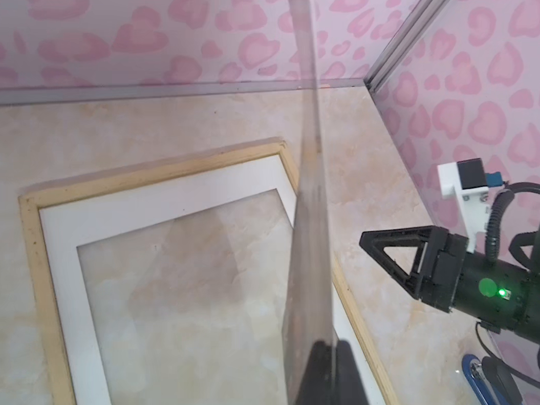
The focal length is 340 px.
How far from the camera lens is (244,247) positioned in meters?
0.495

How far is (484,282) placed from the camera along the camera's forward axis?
0.953 feet

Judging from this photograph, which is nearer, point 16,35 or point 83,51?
point 16,35

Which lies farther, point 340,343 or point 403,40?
point 403,40

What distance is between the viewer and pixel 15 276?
1.368 ft

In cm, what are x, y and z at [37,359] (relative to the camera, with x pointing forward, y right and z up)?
(39.6, -21.9, -13.9)

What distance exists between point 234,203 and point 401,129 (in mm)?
422

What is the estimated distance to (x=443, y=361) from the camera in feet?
1.683

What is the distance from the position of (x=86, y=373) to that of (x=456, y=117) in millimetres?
638

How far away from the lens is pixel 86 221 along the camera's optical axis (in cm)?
45.1

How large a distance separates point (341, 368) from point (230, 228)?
42.1 centimetres

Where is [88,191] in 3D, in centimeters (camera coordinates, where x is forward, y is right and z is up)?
(45.6, -21.0, 1.6)

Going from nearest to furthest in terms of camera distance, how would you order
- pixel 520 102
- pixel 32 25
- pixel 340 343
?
pixel 340 343 → pixel 32 25 → pixel 520 102

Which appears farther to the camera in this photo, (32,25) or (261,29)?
(261,29)

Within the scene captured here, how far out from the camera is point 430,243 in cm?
30.4

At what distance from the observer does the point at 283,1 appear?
0.492 metres

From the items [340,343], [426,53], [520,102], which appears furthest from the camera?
[426,53]

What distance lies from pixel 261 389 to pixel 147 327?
0.483ft

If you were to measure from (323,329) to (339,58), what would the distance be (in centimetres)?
64.2

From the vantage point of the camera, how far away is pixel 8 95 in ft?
1.612

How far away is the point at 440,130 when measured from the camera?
24.66 inches

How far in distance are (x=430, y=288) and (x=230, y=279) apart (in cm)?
25.8

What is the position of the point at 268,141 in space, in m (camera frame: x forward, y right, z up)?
(0.573, 0.002, 0.096)
